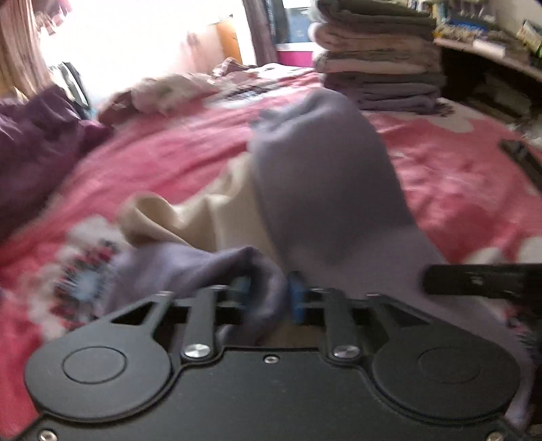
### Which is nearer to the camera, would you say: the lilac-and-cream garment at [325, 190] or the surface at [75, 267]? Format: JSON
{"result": "lilac-and-cream garment at [325, 190]"}

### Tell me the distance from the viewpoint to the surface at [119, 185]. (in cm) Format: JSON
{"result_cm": 34.1}

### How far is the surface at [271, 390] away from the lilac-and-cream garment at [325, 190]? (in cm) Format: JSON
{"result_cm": 13.4}

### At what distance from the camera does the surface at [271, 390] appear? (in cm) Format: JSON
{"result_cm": 4.7}

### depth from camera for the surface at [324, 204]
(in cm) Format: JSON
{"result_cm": 16.3}

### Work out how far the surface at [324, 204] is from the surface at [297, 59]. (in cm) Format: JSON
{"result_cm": 205.0}

